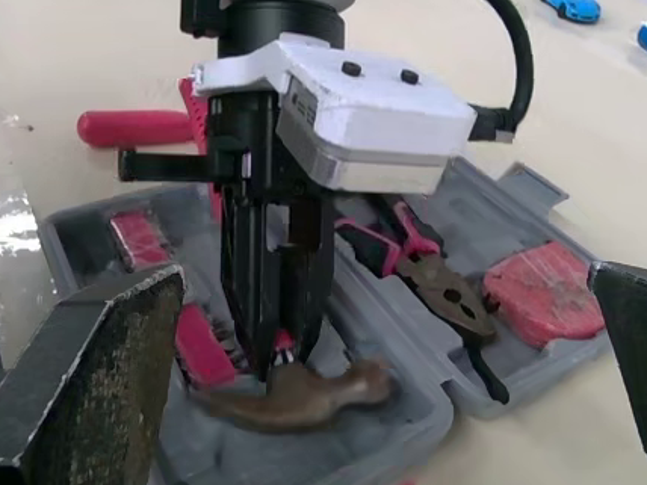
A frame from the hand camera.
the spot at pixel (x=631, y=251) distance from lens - 0.334 meters.
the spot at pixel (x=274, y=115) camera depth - 0.200 meters.
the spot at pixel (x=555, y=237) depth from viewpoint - 0.324 meters.
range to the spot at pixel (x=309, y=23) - 0.209 meters.
